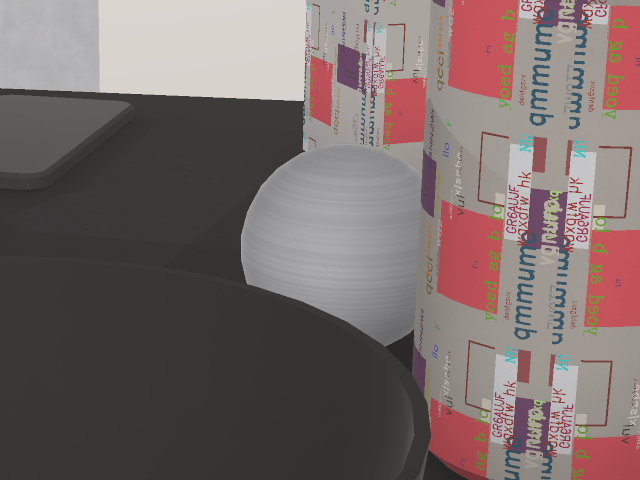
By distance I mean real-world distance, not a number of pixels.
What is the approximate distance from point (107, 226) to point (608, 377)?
288 millimetres

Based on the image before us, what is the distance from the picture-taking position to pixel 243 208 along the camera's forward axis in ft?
2.112

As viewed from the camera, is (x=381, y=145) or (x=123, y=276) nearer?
(x=123, y=276)

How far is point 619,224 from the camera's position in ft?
1.189

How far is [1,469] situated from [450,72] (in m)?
0.144

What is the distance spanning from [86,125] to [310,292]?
32.3 cm

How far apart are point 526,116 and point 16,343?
133 mm

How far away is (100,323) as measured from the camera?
361 mm

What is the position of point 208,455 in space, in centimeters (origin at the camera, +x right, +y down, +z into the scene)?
(-2.5, 4.9, 34.6)

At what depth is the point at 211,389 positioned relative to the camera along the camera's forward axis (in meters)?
0.350

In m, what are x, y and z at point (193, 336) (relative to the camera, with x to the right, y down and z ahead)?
(-0.030, 0.023, 0.354)

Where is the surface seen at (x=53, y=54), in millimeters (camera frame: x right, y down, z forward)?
(-714, -497, 4066)

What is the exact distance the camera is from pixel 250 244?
0.467 metres

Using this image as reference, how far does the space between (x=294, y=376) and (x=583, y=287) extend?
0.078 metres

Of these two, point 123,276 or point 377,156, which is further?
point 377,156

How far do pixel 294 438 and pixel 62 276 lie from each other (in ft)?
0.235

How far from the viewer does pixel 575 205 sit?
1.186ft

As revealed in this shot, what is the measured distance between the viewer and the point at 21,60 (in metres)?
4.089

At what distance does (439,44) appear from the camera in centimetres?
37.9

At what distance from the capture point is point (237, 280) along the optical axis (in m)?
0.553

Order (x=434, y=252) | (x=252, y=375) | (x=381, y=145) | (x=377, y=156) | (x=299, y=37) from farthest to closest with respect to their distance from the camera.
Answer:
(x=299, y=37) → (x=381, y=145) → (x=377, y=156) → (x=434, y=252) → (x=252, y=375)

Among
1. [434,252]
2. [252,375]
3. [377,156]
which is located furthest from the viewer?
[377,156]
